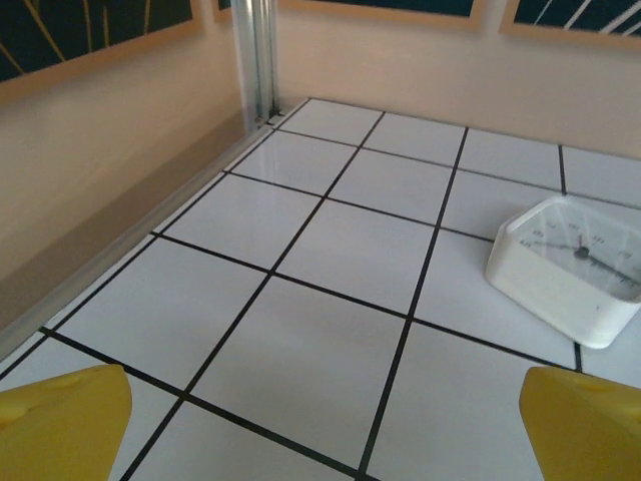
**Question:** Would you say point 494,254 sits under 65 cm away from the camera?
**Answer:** yes

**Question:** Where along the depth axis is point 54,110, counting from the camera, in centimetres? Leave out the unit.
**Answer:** 28

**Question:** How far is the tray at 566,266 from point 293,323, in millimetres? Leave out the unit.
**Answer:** 173

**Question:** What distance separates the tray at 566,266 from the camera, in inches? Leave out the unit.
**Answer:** 10

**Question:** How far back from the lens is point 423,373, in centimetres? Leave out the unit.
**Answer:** 23

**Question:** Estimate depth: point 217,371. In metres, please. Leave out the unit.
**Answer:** 0.23

